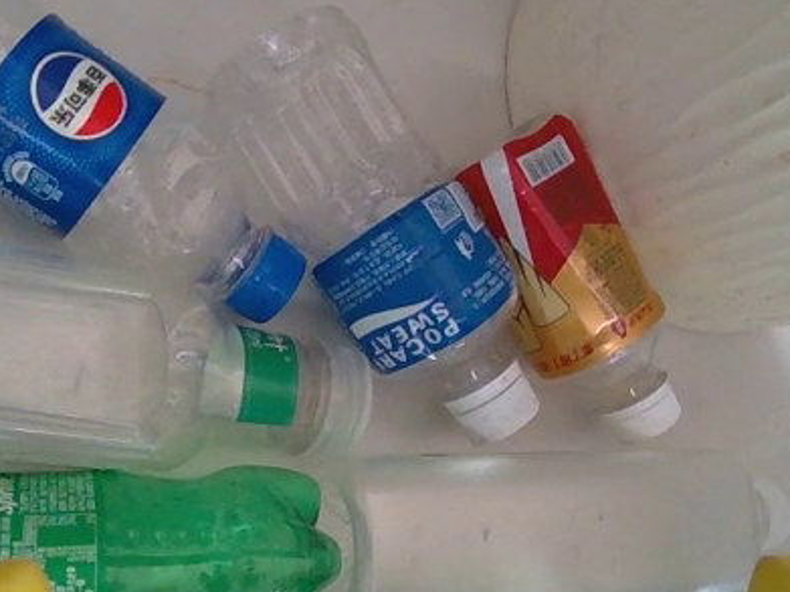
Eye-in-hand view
**Question:** If a cloth were dragged sideways across the view toward the left, which would be the final one it met, the Pepsi bottle near (51, 104) or the red-labelled bottle near (576, 255)? Return JSON.
**Answer:** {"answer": "the Pepsi bottle"}

**Question:** To list the Pocari Sweat bottle near (384, 255) after the green bottle near (122, 568) when naming things across the image from one edge to the other, which edge, left or right, do you begin at? Return JSON.
**Answer:** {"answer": "left"}

**Question:** In a frame centered on the Pocari Sweat bottle near (384, 255) with image x pointing right, is the x coordinate of the Pepsi bottle near (51, 104) negative or positive? Return JSON.
**Answer:** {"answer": "negative"}

**Question:** Scanning the picture right to left like Arabic text, which would you reach first, the green bottle near (122, 568) or the red-labelled bottle near (576, 255)? Return JSON.
**Answer:** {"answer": "the red-labelled bottle"}

